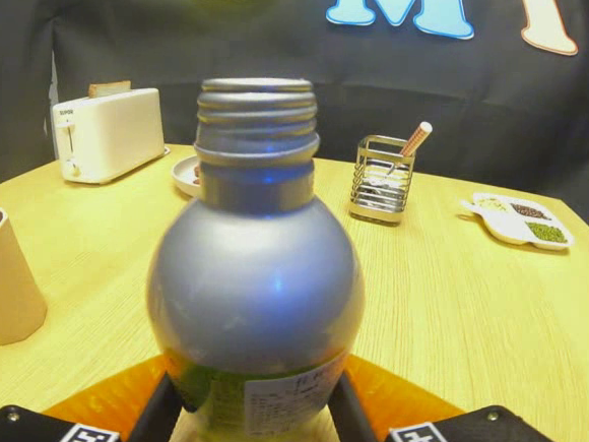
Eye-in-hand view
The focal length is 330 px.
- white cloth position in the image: not in the image
- white toaster visible: yes
- the point at <441, 50> z-depth (cm): 56.0
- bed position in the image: can't see any bed
- the pale wooden round table at <489, 303> camera range (cm): 25.3
